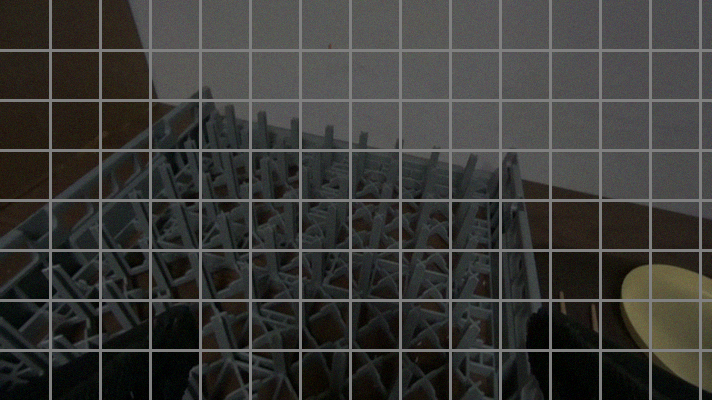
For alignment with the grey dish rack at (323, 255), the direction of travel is left.
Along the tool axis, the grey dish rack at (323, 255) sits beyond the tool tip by 27.9 cm.
